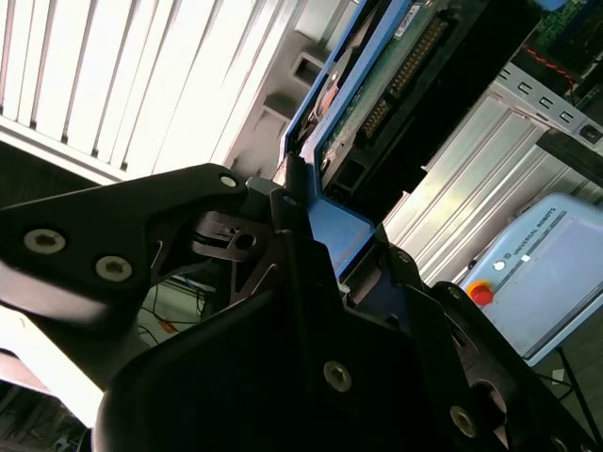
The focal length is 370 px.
Out of the surface at 27,341 and the surface at 426,152, the one further from the camera is the surface at 426,152.
Out of the surface at 79,78 and the surface at 158,317, the one further from the camera is the surface at 158,317.
The distance from the surface at 27,341 to the surface at 96,260 is 2.0 cm.
The estimated depth of the surface at 96,260 from the camera is 7.1 cm.
